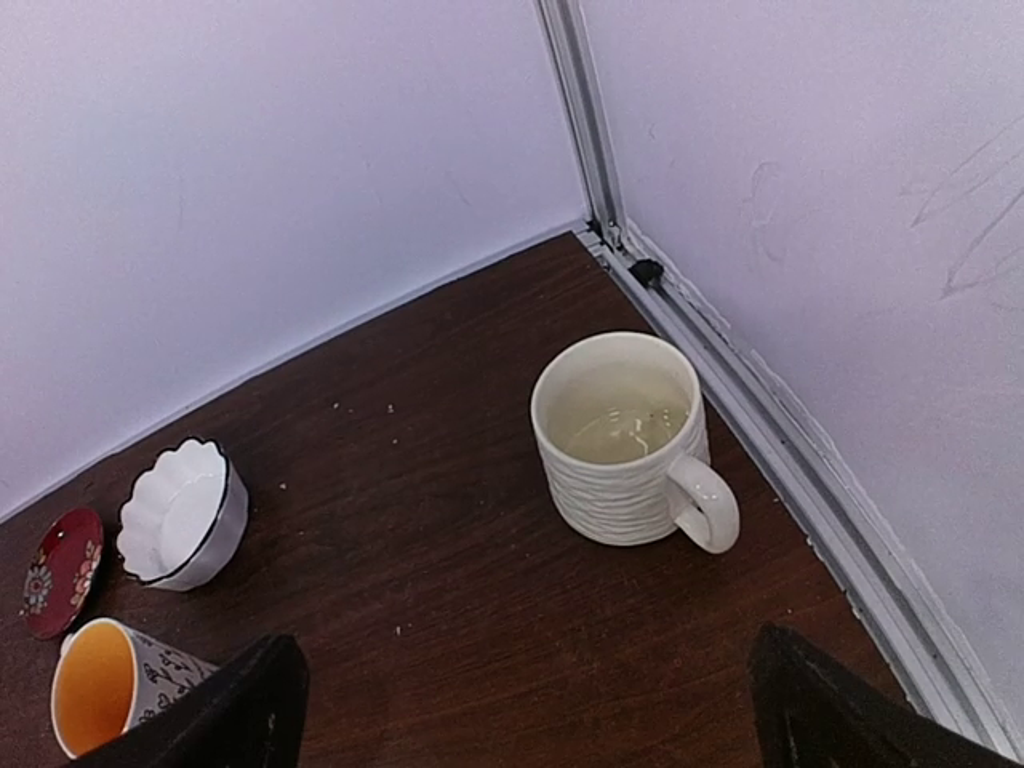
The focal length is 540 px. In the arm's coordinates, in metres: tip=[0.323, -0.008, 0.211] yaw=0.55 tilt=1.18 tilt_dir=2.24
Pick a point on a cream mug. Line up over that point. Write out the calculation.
Cream mug: pixel (623, 436)
Going straight down, the gripper lands at: (634, 741)
Offset right in the picture ~ 0.014 m, ignoring height (the point only appears left of the landing spot because of the viewpoint)
Offset up in the picture ~ 0.183 m
Picture right, in the arm's axes = (cos(yaw), sin(yaw)) = (cos(0.55), sin(0.55)) = (0.853, 0.523)
Picture up, in the arm's axes = (-sin(yaw), cos(yaw)) = (-0.523, 0.853)
Move = offset right * picture right + offset up * picture up = 0.014 * (0.853, 0.523) + 0.183 * (-0.523, 0.853) = (-0.084, 0.163) m
Target = tip + move = (0.323, -0.008) + (-0.084, 0.163) = (0.239, 0.155) m
Length of the move = sqrt((-0.084)**2 + 0.163**2) = 0.183 m
Lined up to begin with (within 0.02 m)? 0.183 >= 0.02, so no
